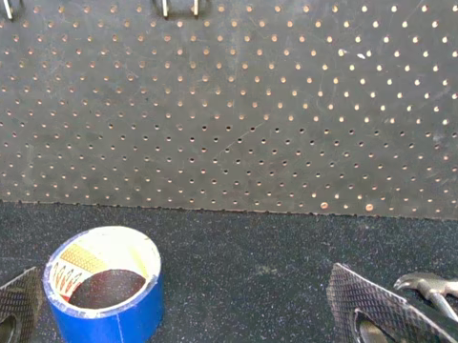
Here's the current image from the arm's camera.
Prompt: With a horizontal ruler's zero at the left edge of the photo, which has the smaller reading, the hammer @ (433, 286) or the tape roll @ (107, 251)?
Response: the tape roll

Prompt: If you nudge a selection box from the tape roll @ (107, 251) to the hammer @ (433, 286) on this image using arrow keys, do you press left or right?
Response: right

